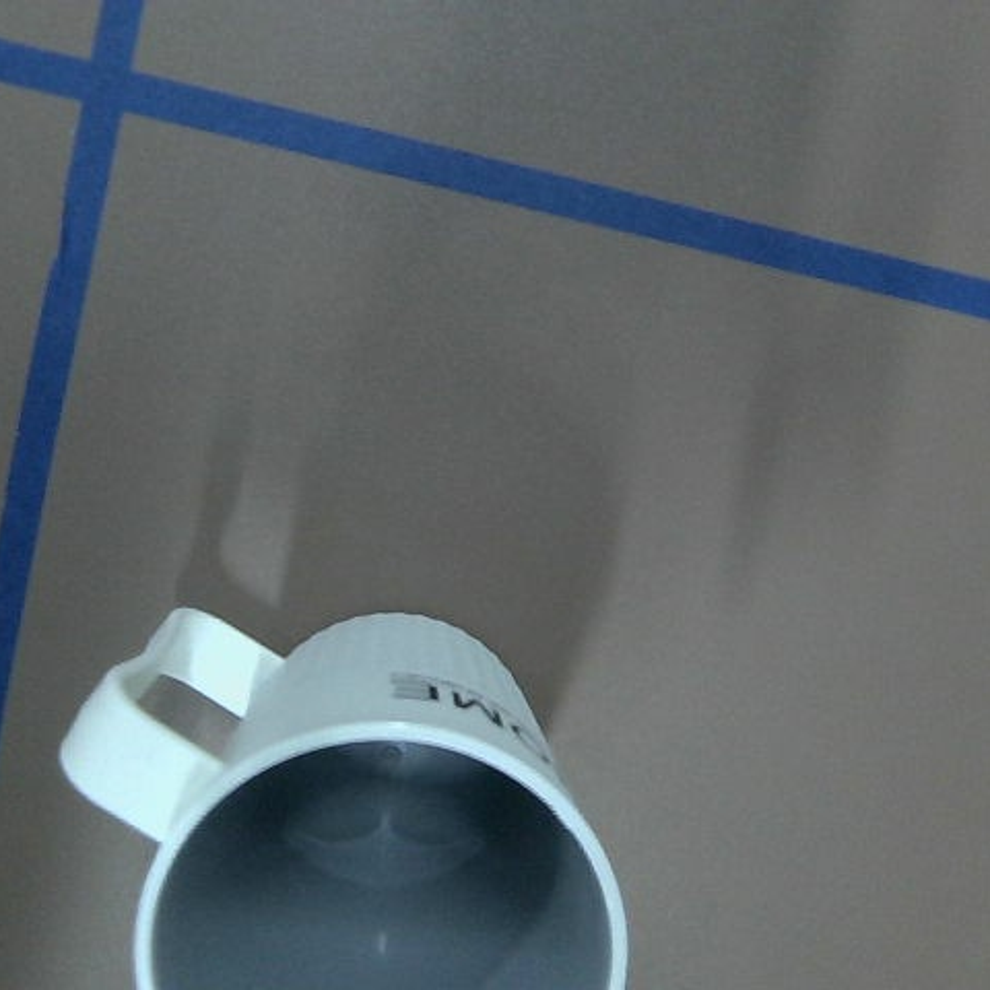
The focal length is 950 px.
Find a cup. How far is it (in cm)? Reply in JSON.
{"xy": [382, 834], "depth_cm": 25.0}
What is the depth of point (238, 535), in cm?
25.0
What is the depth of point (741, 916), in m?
0.269
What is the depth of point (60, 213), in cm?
23.9
